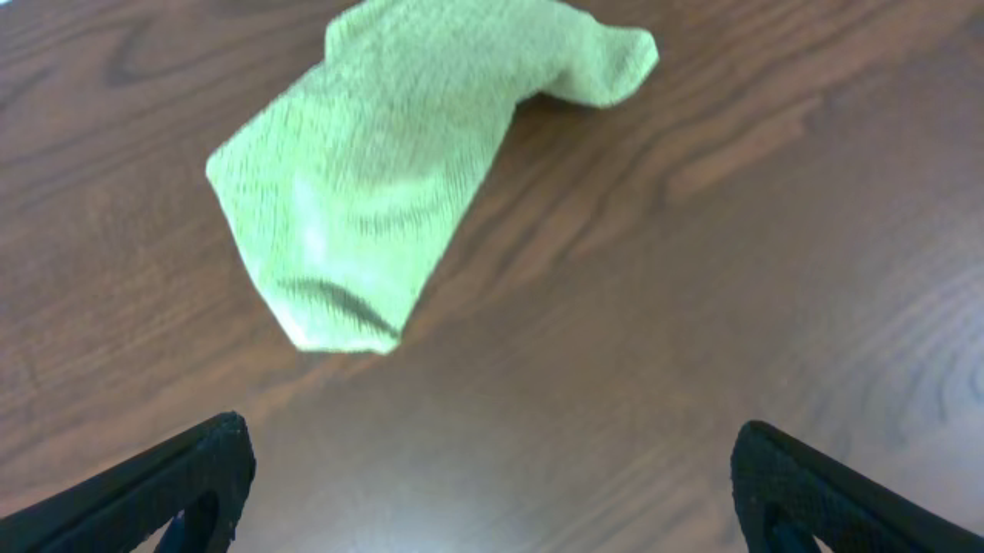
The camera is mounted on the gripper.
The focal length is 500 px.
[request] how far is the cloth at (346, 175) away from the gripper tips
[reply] 197 mm.
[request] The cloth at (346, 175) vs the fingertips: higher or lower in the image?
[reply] Higher.
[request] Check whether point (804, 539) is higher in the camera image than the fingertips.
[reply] No.
